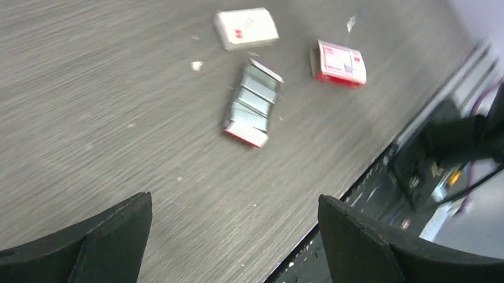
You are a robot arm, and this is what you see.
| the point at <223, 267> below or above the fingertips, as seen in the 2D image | Below. |
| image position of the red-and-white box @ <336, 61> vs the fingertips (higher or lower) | Higher. |
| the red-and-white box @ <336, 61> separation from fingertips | 0.250 metres. |
